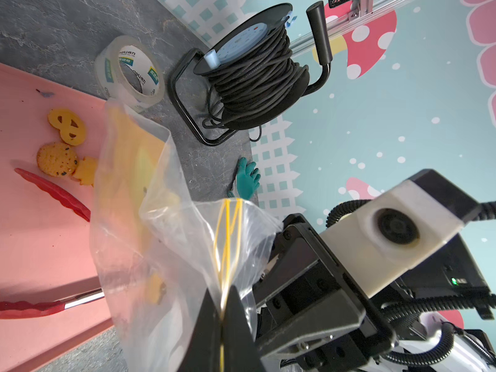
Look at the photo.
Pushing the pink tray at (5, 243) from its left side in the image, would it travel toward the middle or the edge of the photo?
the middle

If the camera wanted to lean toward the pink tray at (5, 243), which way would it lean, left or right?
left

